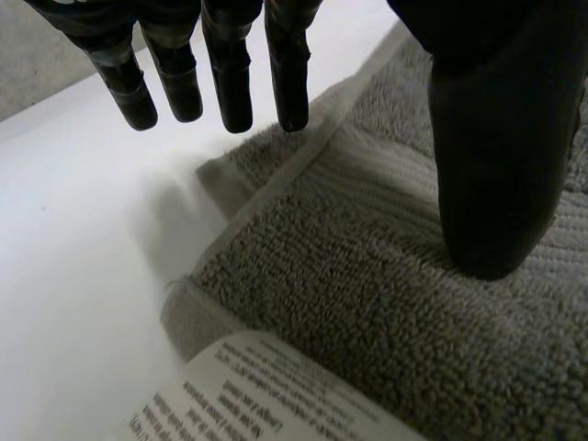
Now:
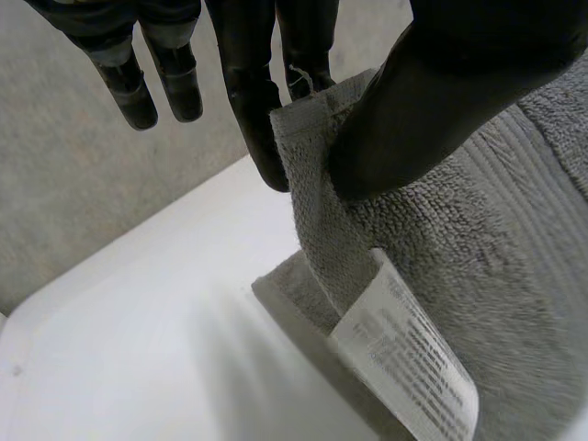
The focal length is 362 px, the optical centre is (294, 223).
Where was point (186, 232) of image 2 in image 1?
[21, 139]
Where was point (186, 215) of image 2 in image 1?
[34, 120]
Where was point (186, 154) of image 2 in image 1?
[43, 39]
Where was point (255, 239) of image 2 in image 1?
[98, 142]
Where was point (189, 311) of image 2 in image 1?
out of view
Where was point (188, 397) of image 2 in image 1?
out of view
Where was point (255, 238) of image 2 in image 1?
[98, 141]
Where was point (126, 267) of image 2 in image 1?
out of view
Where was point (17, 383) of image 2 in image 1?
out of view
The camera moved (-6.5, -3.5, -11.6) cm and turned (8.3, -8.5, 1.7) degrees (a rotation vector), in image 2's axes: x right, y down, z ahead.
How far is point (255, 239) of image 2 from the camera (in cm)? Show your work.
In image 1: (98, 142)
Lens distortion: small
Corrected for the turn = (98, 142) rotated by (-8.3, 8.5, -1.7) degrees = (164, 204)
Shift in x = 164 - 255 = -91 px
Pixels from centre = 164 - 294 = -130 px
Depth = (focal length * move right - pixels from centre * move ahead) / shift = (362 * (-6.5) - (-130) * (-11.6)) / (-91) = (-2353 - 1508) / (-91) = -3861 / (-91) = 42.4 cm
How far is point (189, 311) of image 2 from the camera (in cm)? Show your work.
In image 1: out of view, so can't triangulate
Estimated depth: about 35.5 cm
